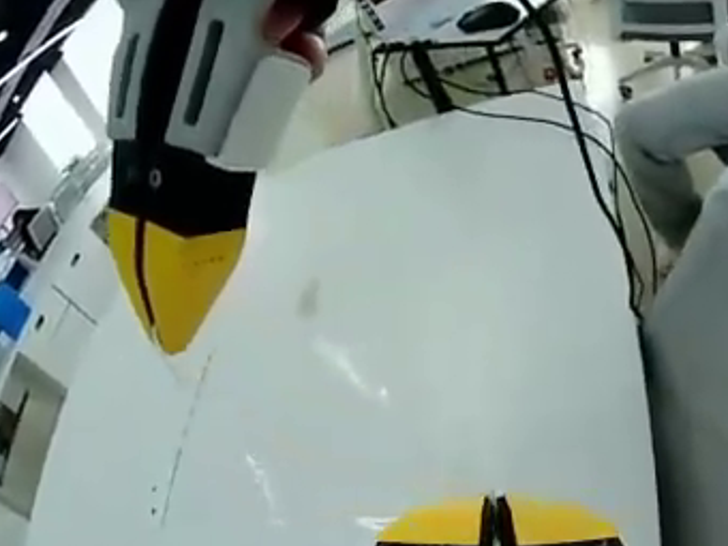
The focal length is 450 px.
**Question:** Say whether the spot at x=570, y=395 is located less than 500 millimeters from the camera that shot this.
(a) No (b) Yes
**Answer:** (b)

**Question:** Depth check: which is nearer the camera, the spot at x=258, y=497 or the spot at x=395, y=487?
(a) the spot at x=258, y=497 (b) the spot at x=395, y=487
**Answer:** (b)

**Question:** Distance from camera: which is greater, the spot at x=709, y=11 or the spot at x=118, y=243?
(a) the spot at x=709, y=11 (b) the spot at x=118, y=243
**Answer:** (a)

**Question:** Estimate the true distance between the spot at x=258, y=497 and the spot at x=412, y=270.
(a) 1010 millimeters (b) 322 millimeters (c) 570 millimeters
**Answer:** (b)

